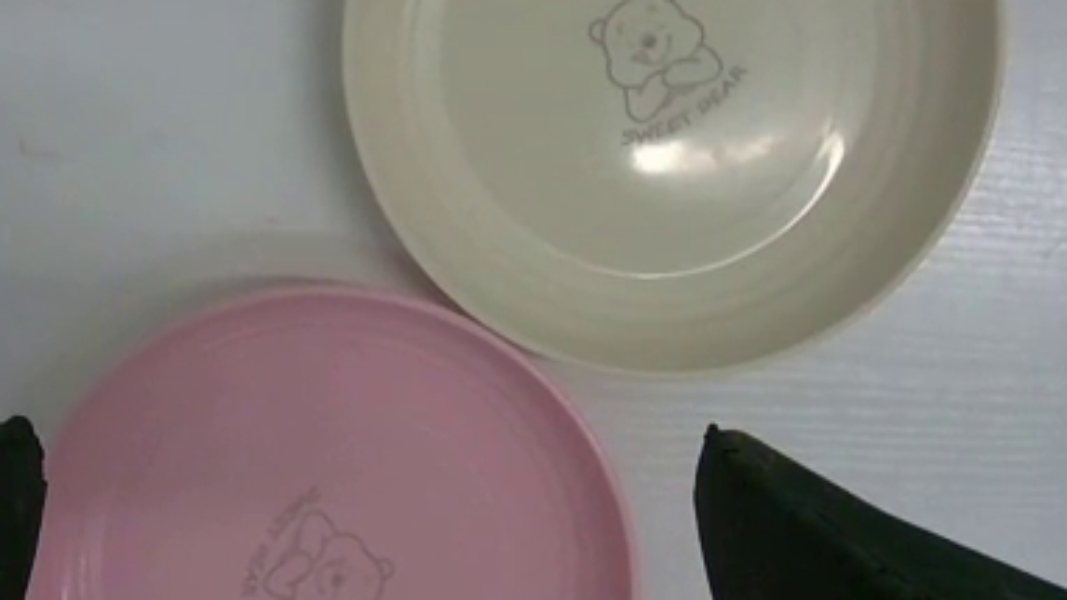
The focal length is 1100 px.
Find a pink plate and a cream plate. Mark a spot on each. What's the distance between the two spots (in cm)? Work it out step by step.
Pink plate: pixel (328, 584), depth: about 36.7 cm
Cream plate: pixel (680, 37), depth: about 34.6 cm
Difference across the image: about 21.1 cm
Depth difference = 36.7 - 34.6 = 2.1 cm
Total distance = sqrt(difference across the image^2 + depth difference^2) = sqrt(21.1^2 + 2.1^2) = 21.2 cm
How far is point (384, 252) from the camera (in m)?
0.36
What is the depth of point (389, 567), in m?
0.37
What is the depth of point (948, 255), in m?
0.36
